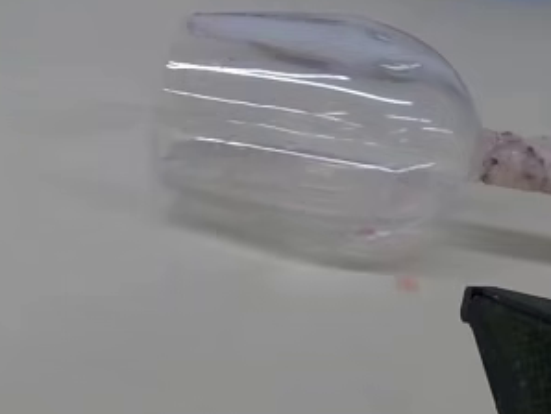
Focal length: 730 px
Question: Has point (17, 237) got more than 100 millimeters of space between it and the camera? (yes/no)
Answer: yes

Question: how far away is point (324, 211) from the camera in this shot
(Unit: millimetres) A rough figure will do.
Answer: 238 millimeters

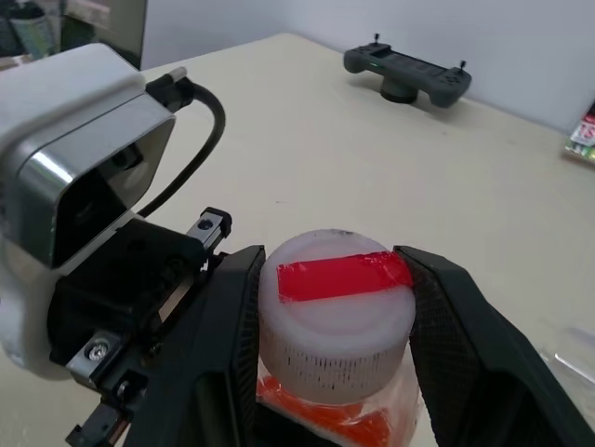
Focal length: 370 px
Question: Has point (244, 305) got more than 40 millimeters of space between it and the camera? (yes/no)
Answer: yes

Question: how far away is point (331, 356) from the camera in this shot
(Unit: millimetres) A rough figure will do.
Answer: 76 millimeters

